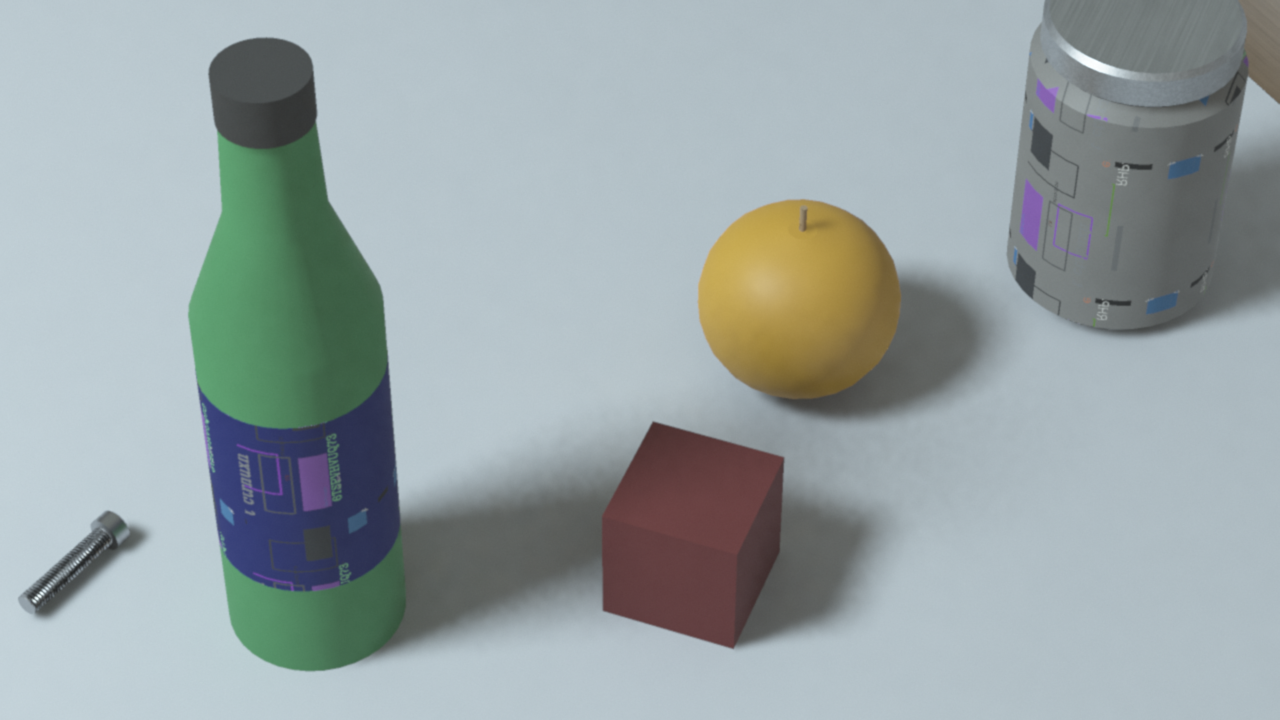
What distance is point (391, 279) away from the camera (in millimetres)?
1159

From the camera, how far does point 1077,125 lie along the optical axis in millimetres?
1076

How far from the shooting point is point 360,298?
0.933 meters

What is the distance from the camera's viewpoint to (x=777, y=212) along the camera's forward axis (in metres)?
1.089

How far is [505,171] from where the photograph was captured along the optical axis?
1.204 meters

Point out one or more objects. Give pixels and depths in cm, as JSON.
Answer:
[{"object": "jar", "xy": [1126, 156], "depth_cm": 107.5}, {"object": "bolt", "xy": [76, 560], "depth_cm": 104.5}]

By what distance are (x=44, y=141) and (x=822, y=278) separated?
1.108 ft

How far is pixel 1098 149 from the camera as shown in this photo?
3.533 ft

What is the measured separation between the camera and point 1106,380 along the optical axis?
112.2 centimetres

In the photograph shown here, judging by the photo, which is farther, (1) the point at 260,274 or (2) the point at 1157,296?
(2) the point at 1157,296

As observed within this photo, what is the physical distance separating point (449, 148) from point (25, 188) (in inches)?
6.51

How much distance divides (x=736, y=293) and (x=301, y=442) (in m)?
0.195

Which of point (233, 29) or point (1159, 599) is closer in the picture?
point (1159, 599)

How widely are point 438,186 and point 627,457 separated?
6.44 inches

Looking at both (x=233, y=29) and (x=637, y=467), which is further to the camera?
(x=233, y=29)

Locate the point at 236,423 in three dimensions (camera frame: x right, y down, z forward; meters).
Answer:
(-0.124, 0.019, 0.946)

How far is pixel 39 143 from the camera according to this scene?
3.988ft

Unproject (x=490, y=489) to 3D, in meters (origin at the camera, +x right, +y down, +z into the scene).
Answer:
(-0.052, 0.045, 1.082)
